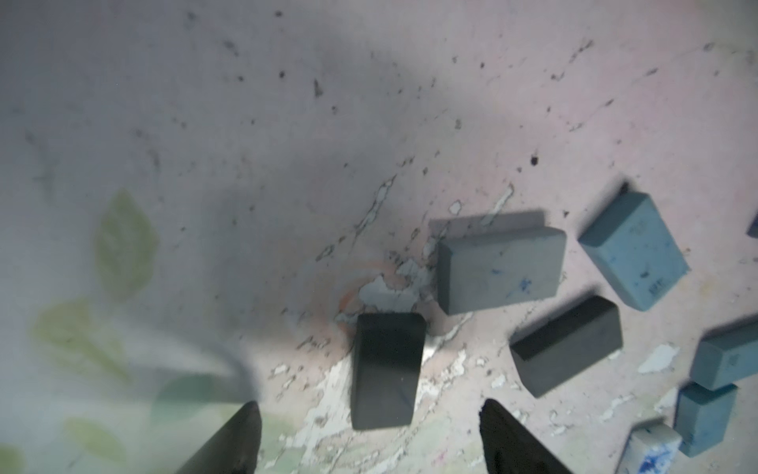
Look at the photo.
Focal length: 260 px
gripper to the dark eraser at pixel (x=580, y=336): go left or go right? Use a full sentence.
The dark eraser at pixel (x=580, y=336) is positioned to the gripper's right.
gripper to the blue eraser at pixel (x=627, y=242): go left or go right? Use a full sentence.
The blue eraser at pixel (x=627, y=242) is positioned to the gripper's right.
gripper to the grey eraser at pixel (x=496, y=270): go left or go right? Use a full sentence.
The grey eraser at pixel (x=496, y=270) is positioned to the gripper's right.
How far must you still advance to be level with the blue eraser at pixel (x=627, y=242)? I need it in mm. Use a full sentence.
Along the tool axis, the blue eraser at pixel (x=627, y=242) sits beyond the tool tip by 28 millimetres.
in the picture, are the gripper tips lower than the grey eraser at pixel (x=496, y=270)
Yep.
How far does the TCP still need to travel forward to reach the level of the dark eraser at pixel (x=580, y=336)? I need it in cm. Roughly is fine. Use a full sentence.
Along the tool axis, the dark eraser at pixel (x=580, y=336) sits beyond the tool tip by 2 centimetres.
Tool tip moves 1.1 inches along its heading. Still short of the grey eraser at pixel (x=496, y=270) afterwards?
nope
